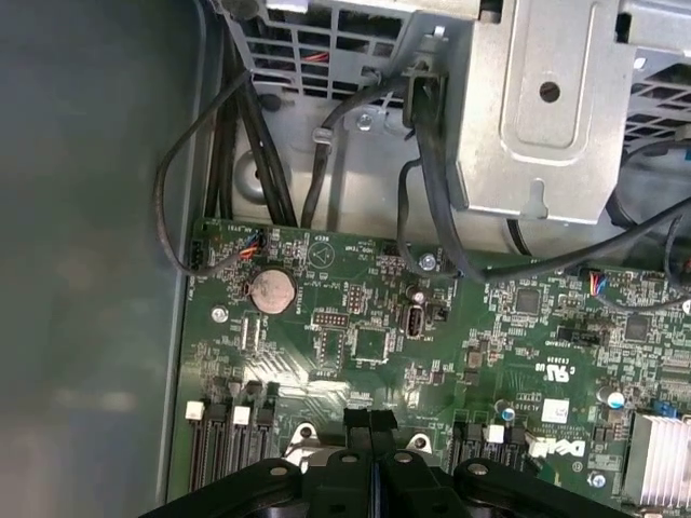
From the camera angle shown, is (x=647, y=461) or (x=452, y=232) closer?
(x=452, y=232)

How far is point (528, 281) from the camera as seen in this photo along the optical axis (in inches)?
8.27

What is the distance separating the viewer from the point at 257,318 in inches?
8.00

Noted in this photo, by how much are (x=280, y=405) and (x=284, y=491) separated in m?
0.10

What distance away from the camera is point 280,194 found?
0.21 metres

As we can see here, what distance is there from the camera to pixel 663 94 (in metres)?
0.16

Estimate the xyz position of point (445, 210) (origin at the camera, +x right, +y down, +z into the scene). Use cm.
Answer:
(3.2, -1.7, 13.5)

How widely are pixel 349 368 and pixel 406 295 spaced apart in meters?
0.04

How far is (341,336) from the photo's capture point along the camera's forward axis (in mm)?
206

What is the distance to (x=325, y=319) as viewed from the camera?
0.672 feet

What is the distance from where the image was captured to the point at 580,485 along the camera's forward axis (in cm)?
21.7

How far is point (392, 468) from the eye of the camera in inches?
4.26

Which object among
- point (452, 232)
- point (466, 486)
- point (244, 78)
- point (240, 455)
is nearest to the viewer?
point (466, 486)

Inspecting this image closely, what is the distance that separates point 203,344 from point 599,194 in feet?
0.57

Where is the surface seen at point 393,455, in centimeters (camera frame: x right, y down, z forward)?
(1.3, 5.2, 11.5)

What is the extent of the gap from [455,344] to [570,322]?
0.06m

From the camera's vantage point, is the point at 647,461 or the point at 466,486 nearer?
the point at 466,486

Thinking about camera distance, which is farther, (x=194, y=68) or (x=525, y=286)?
(x=525, y=286)

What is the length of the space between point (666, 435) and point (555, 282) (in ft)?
0.30

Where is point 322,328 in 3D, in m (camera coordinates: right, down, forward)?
(-0.011, 0.031, 0.205)

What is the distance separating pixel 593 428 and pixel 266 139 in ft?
0.72

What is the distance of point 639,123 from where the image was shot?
0.613 feet

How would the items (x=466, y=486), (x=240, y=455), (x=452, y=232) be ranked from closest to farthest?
(x=466, y=486) → (x=452, y=232) → (x=240, y=455)
